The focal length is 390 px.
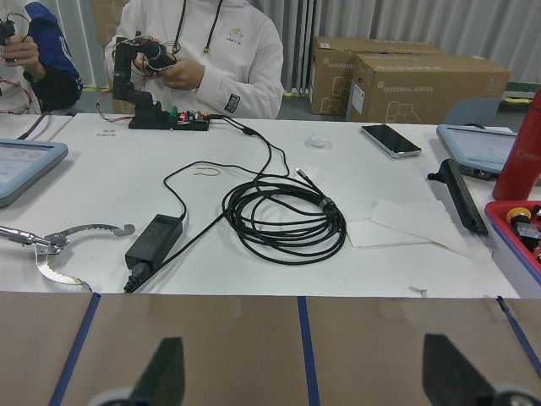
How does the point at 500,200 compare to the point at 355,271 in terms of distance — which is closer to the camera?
the point at 355,271

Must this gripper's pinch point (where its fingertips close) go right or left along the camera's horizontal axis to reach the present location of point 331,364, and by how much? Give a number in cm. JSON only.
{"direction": "right", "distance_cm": 4.8}

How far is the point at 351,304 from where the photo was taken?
46.1cm

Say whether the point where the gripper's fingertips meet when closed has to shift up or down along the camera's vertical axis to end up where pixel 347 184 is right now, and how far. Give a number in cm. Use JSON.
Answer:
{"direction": "up", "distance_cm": 9.5}

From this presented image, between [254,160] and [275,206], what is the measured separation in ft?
0.607

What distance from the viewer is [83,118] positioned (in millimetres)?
1023

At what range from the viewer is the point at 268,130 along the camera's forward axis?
101.5cm

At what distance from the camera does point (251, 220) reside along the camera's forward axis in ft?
2.204

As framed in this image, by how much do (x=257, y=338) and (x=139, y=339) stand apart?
12.3cm

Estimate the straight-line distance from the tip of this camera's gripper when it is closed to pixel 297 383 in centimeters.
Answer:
24.9

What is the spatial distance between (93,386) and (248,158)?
60.0 centimetres

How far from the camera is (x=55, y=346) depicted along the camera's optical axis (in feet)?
1.310

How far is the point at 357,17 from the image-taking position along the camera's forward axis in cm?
299.3

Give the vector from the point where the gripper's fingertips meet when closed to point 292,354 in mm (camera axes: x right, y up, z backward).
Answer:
(9, -98, -244)

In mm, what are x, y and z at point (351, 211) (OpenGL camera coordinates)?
(149, -15, -741)

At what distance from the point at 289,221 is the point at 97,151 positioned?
1.584 ft

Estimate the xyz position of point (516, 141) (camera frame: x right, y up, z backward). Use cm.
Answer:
(46.1, 11.6, -74.1)

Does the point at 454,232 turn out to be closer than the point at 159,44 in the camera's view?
Yes

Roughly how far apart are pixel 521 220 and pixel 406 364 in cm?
43.4

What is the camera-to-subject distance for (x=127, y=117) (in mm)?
1035

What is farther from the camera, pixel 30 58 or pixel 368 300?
pixel 30 58

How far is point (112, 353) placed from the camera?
1.299 ft

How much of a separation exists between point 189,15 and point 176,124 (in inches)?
17.63

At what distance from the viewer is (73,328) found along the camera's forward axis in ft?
1.368

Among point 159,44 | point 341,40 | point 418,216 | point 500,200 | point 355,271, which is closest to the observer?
point 355,271

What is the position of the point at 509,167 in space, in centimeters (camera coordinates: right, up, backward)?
(45.8, 7.0, -75.8)

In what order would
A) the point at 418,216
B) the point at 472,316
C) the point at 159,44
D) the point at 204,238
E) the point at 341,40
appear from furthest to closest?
the point at 341,40 > the point at 159,44 > the point at 418,216 > the point at 204,238 > the point at 472,316
